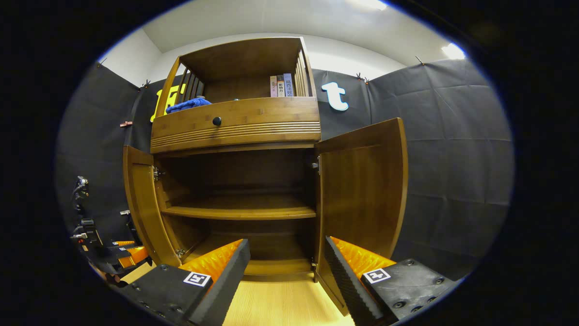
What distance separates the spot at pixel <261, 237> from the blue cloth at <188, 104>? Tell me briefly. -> Straight line: 796 mm.
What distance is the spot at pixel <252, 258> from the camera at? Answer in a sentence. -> I'd estimate 535 mm.
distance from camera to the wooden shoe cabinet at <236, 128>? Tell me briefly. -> Estimated at 406 mm.
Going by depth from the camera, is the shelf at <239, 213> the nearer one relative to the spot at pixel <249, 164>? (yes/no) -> yes
